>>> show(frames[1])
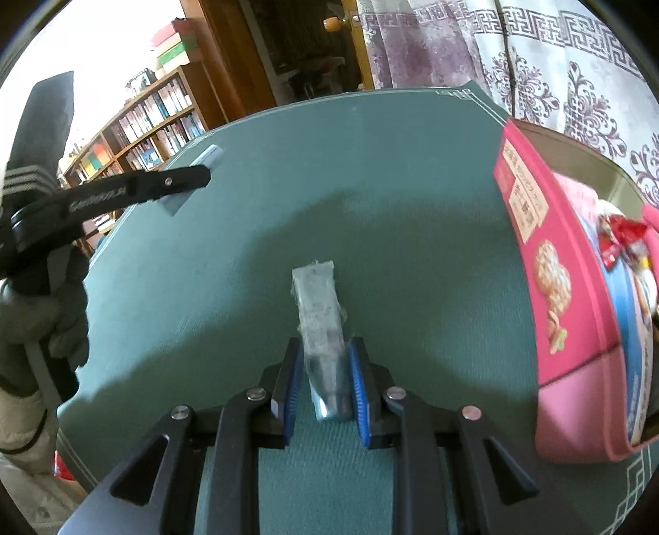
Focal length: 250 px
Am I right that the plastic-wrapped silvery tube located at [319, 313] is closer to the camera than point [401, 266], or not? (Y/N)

Y

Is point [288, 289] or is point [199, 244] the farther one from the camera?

point [199, 244]

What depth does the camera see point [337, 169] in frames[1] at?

roughly 25.9 centimetres

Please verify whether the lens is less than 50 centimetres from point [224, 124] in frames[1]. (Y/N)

N

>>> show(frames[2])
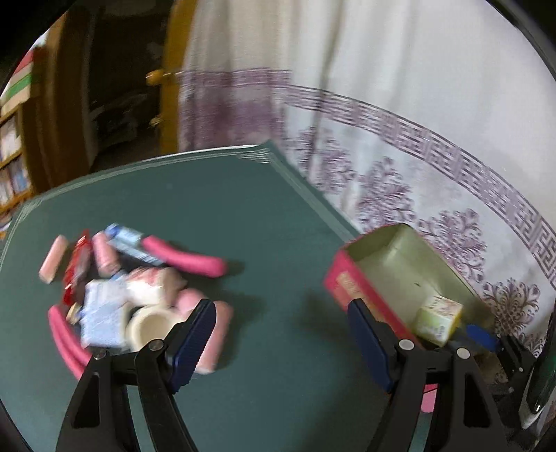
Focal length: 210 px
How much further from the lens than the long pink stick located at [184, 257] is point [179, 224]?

roughly 7.5 centimetres

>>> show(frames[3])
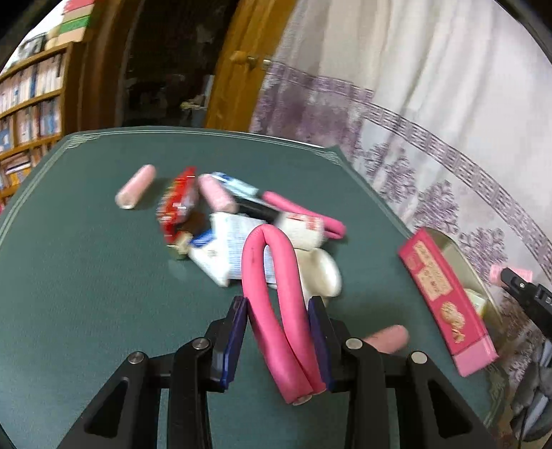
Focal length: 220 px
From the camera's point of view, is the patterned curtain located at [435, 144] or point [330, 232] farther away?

the patterned curtain located at [435, 144]

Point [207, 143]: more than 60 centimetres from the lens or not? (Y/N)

N

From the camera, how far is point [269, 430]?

roughly 10.5 centimetres

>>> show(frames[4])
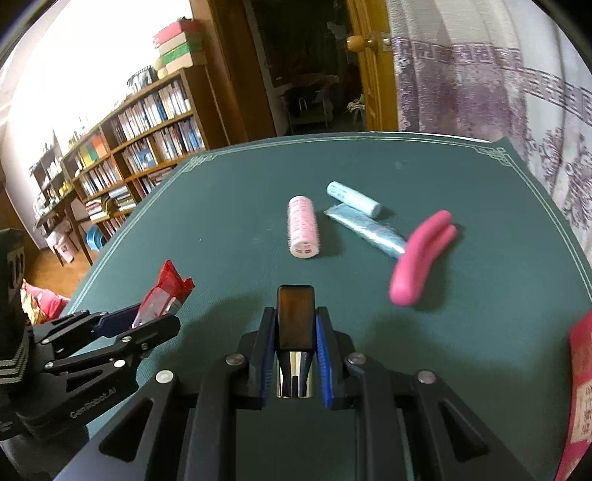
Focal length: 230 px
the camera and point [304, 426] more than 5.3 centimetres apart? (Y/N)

Y

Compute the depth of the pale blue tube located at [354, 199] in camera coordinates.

roughly 24.5 centimetres

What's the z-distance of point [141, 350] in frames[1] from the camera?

roughly 17.4 centimetres

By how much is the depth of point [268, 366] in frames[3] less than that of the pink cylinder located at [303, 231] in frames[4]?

11.8 centimetres

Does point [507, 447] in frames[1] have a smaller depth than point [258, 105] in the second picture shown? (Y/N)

Y

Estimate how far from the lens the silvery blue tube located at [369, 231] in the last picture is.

roughly 21.2 centimetres

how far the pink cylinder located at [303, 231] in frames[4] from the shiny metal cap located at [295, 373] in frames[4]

roughly 13.8 centimetres

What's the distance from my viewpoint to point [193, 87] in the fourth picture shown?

roughly 96.3 centimetres

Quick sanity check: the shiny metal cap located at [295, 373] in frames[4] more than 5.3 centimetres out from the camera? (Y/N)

Y

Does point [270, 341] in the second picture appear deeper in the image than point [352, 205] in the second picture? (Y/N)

N

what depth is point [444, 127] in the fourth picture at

roughly 43.2 centimetres

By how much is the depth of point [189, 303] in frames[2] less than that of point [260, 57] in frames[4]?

176.7 centimetres

